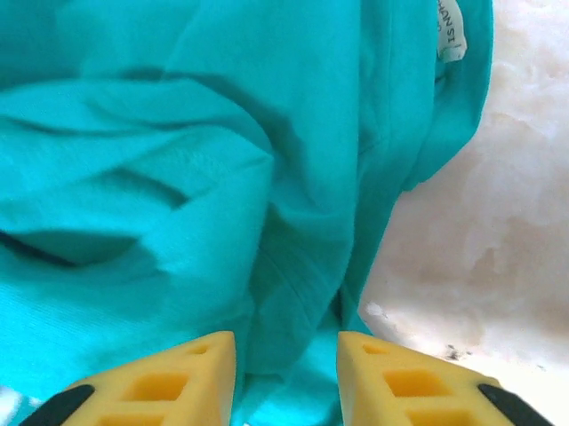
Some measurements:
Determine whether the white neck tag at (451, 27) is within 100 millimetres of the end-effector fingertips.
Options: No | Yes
No
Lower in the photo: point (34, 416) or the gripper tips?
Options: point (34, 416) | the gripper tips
point (34, 416)
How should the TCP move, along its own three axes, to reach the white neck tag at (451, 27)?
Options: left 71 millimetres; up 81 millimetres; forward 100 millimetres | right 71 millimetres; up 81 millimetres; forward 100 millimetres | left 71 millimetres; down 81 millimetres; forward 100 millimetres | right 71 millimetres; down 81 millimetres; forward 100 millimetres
right 71 millimetres; up 81 millimetres; forward 100 millimetres
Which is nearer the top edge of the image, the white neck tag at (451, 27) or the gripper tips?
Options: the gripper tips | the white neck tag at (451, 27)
the white neck tag at (451, 27)
